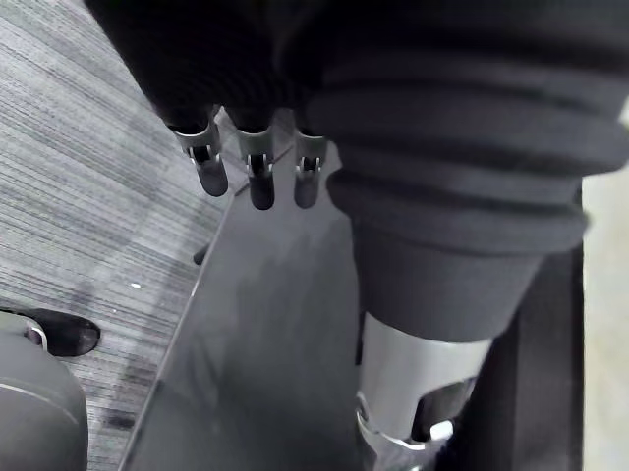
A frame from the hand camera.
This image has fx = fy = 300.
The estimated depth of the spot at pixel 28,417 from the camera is 16.6 centimeters.
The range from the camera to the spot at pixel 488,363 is 8.1 centimeters.
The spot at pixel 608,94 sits 3.8 centimeters from the camera.
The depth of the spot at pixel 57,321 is 47.3 centimeters.
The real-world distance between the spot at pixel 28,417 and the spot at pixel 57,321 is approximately 40.0 centimeters.
